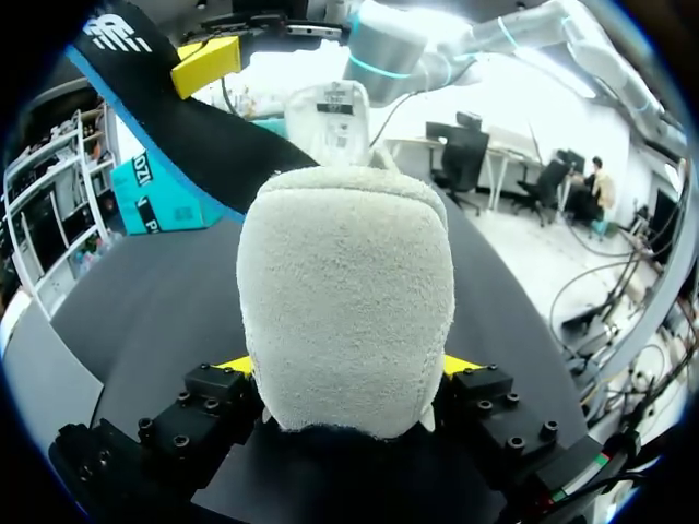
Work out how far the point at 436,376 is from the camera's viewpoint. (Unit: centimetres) 6.4 centimeters
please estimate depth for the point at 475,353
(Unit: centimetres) 13.5 centimeters
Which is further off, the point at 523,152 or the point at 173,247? The point at 523,152
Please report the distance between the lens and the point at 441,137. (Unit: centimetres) 233.9 centimeters
